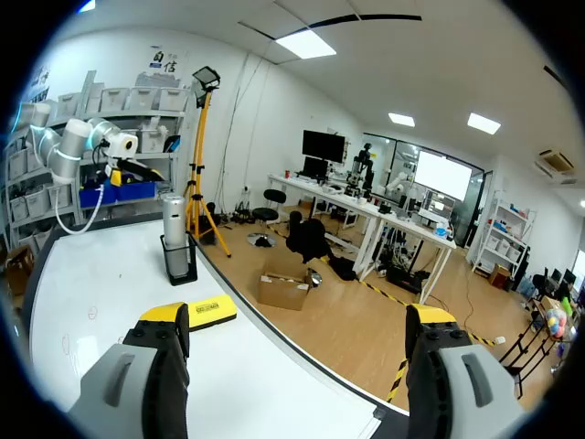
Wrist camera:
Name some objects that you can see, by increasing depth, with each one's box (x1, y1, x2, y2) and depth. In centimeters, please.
black metal holder: [160, 231, 197, 286]; 39.8 cm
white storage bin: [159, 88, 188, 112]; 125.6 cm
cardboard box: [258, 258, 311, 310]; 129.2 cm
white storage bin: [140, 130, 166, 153]; 129.7 cm
white projection screen: [414, 151, 472, 201]; 146.6 cm
white desk: [268, 174, 379, 273]; 174.1 cm
black stool: [247, 189, 286, 247]; 228.9 cm
black monitor: [303, 130, 345, 163]; 233.8 cm

